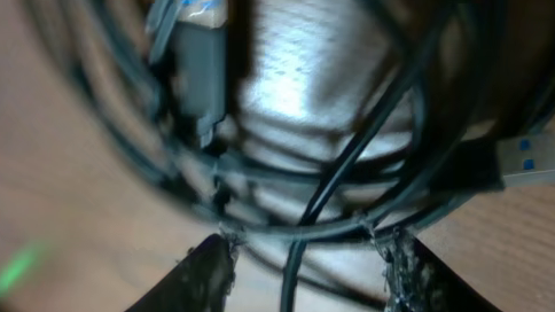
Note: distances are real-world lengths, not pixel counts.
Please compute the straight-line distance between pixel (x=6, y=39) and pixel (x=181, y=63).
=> 8.5 cm.
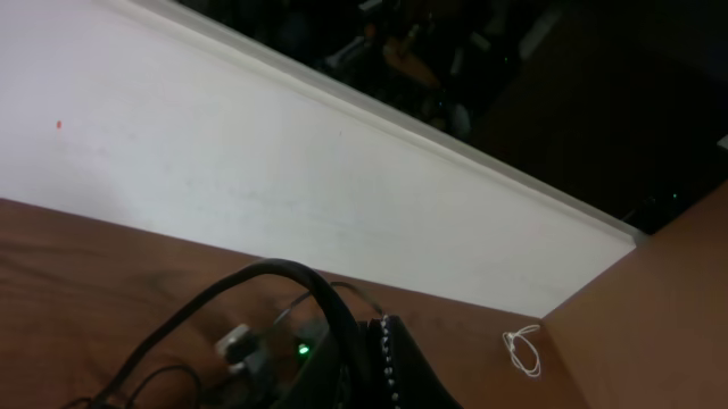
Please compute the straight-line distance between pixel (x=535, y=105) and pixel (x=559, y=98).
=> 8.0 cm.
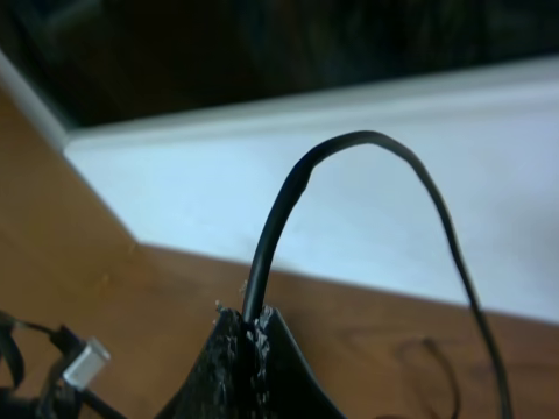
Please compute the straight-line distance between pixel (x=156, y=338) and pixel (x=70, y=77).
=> 66.2 cm.
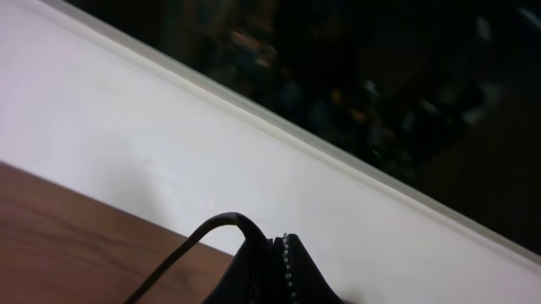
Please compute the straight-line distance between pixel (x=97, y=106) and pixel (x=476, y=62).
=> 138.5 cm.
